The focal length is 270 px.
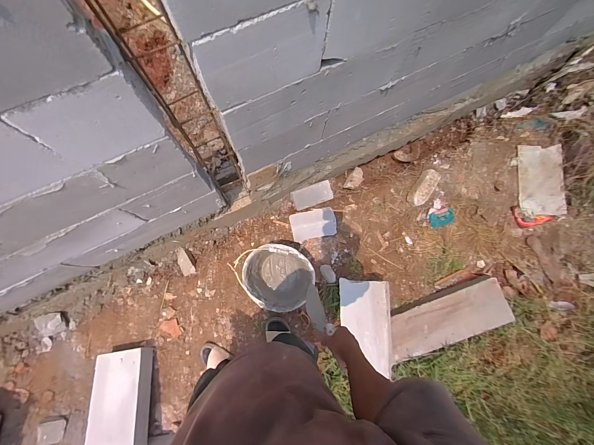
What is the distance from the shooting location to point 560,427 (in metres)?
1.05

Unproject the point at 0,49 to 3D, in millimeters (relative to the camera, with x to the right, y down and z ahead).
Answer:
(-389, -227, 351)

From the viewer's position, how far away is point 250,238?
126.1 cm

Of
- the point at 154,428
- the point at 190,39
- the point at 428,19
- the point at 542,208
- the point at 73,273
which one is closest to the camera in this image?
the point at 190,39

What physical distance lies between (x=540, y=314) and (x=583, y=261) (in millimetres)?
388

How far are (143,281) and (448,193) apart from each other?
60.78 inches

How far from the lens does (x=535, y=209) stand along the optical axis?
1.30 metres

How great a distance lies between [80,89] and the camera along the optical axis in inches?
17.53

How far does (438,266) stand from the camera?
1.24 metres

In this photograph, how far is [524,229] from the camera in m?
1.30

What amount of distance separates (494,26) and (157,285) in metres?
1.73

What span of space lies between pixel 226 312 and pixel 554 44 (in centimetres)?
223.8

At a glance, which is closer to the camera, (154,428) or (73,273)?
(73,273)

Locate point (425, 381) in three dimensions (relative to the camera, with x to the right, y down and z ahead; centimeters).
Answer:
(17.8, 22.1, 37.2)

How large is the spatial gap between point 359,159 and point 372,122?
236mm

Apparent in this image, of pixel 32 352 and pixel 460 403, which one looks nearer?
pixel 460 403

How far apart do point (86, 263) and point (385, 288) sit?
118.2cm

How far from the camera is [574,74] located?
4.565 ft

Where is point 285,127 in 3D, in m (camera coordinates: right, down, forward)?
(-0.036, -0.307, 0.869)

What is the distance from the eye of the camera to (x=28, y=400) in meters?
1.22

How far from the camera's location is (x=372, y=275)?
125.9 centimetres

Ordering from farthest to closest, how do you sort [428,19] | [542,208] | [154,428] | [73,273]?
[542,208] > [154,428] > [73,273] > [428,19]

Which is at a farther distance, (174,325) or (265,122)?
(174,325)
